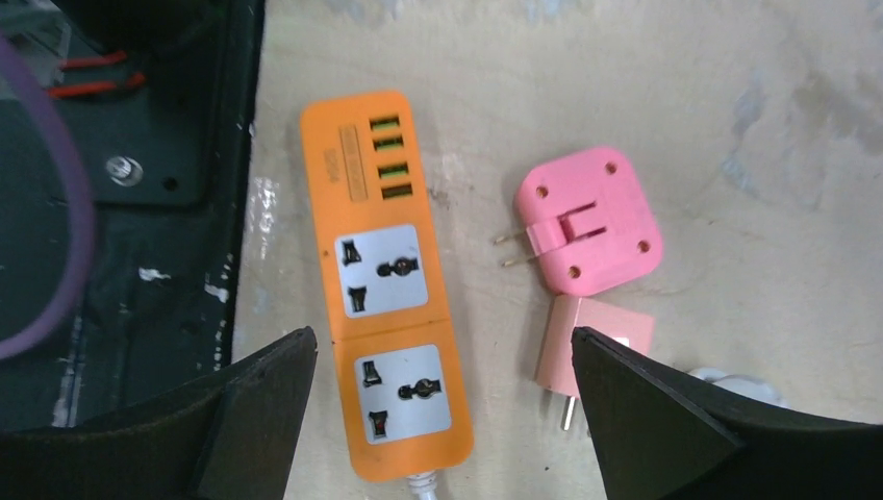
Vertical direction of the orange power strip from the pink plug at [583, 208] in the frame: down
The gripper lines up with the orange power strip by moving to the left.
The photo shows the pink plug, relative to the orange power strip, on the right.
